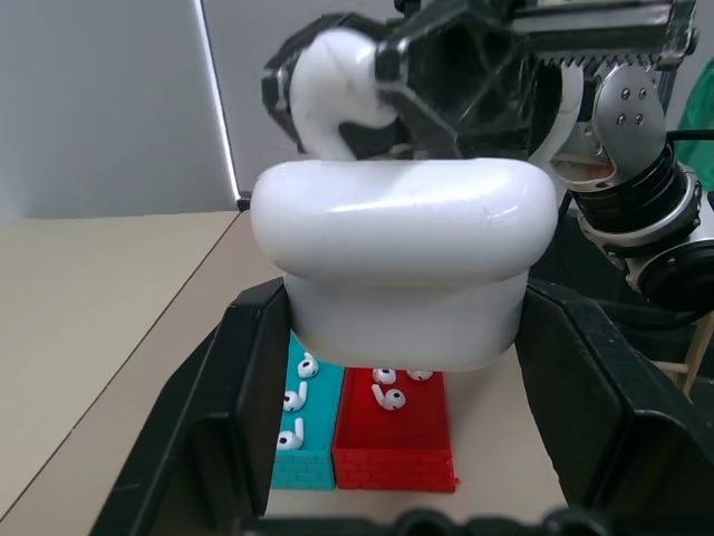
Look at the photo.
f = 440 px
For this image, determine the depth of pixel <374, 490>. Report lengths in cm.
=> 26.0cm
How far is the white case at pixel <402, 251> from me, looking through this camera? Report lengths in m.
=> 0.071m
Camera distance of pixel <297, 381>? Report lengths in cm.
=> 34.0cm
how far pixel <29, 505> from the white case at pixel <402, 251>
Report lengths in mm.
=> 332mm
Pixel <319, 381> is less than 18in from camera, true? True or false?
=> True
